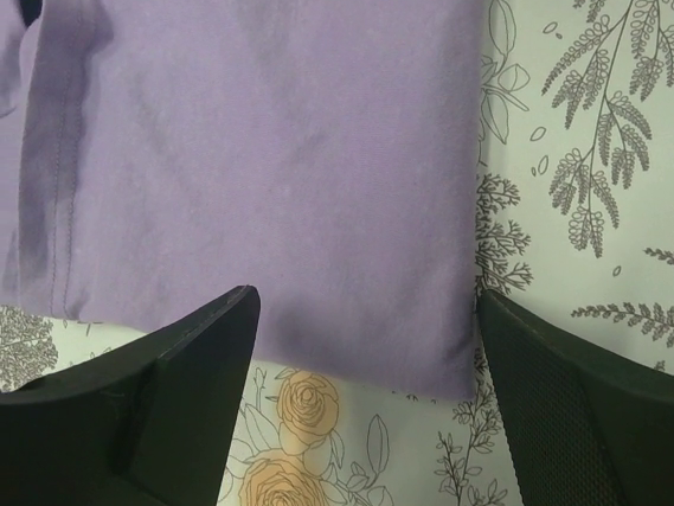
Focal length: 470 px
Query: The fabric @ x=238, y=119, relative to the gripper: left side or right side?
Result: left
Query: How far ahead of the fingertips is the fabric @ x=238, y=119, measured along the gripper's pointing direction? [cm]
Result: 6.5
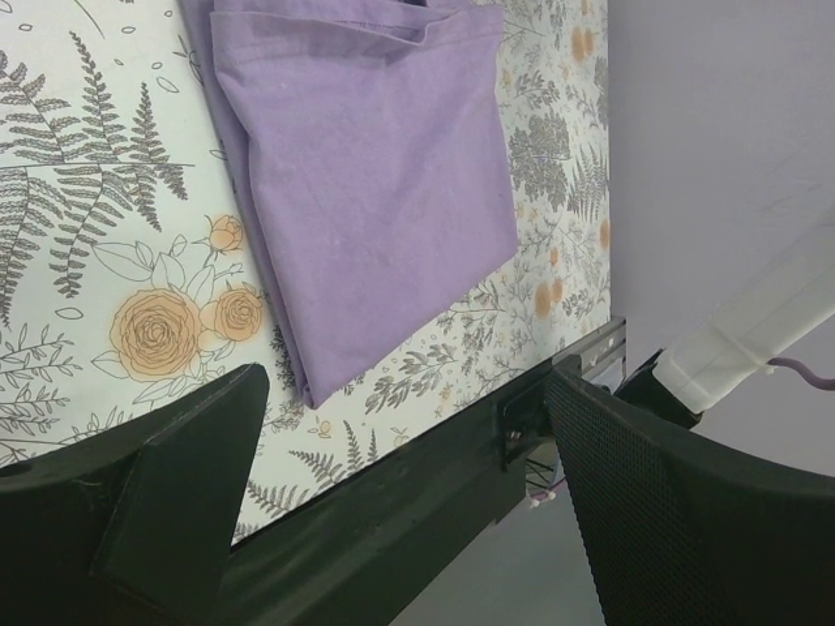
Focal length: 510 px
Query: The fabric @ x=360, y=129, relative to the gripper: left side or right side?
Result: left
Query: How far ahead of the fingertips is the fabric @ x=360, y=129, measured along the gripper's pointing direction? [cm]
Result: 19.1
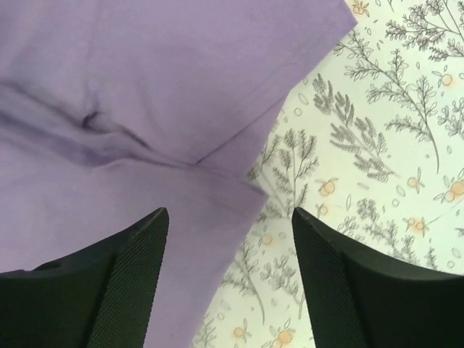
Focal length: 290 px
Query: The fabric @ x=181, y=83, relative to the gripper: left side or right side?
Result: left
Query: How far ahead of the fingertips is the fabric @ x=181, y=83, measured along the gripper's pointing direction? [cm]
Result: 12.4
